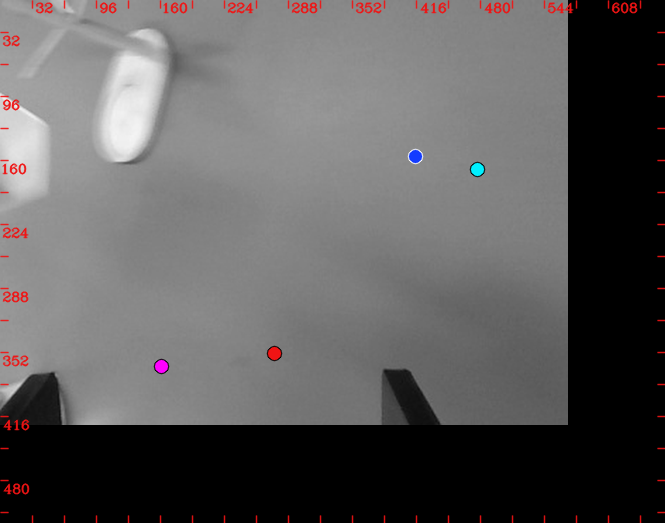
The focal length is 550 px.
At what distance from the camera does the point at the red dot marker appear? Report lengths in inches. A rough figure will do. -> 26 inches.
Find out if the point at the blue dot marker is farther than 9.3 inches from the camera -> Yes.
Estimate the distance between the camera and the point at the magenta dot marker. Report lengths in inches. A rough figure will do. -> 31 inches.
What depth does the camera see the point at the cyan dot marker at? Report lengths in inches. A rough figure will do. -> 21 inches.
